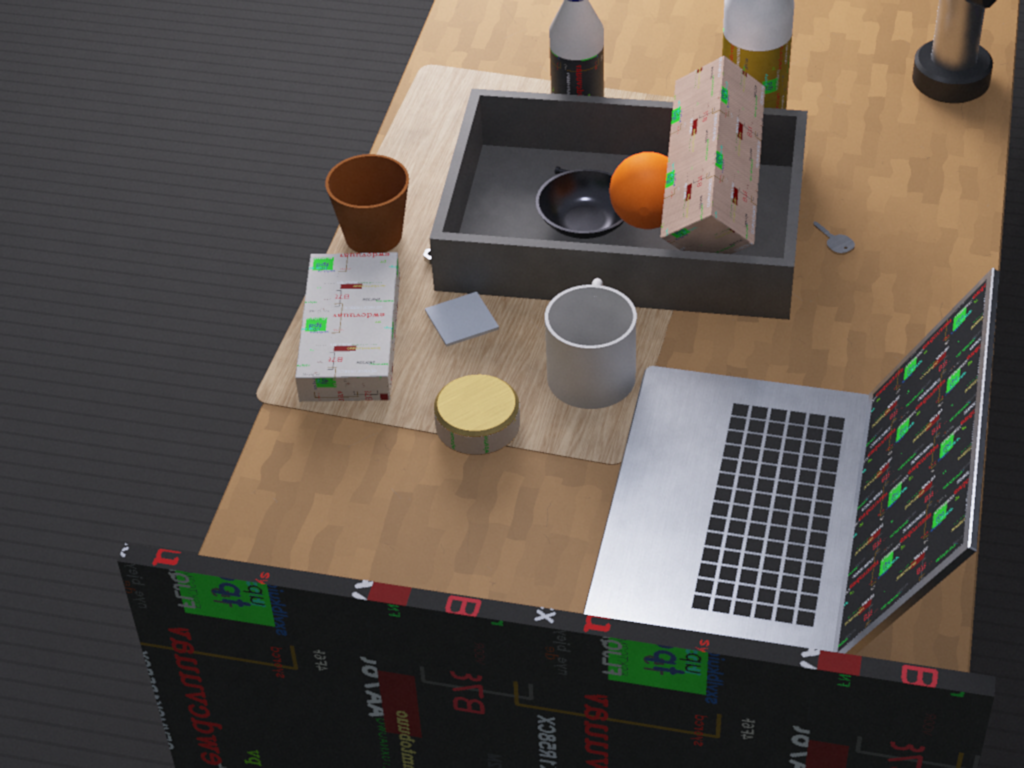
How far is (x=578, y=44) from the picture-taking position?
2.202 meters

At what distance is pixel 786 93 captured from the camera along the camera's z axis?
7.317 feet

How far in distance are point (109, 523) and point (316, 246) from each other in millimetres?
612

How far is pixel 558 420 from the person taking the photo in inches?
78.37

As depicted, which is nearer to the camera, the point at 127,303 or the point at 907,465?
the point at 907,465

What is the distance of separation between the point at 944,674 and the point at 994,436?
1.225m

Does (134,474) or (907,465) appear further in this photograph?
(134,474)

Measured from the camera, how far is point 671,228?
80.42 inches

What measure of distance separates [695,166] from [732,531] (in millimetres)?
413

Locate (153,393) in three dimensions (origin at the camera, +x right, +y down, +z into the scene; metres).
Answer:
(-0.521, 0.014, 2.886)

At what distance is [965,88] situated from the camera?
7.575 ft

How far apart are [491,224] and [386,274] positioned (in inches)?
6.34

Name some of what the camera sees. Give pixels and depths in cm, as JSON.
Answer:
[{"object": "mug", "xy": [591, 365], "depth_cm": 195.6}, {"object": "bowl", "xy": [578, 204], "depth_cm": 221.2}]

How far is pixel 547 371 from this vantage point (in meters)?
2.014

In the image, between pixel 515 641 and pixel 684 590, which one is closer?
pixel 515 641

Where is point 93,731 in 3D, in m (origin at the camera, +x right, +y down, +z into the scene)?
(-0.522, 0.433, 2.473)

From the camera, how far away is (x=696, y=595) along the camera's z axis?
181.2cm

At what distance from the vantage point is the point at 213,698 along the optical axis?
72.13 inches
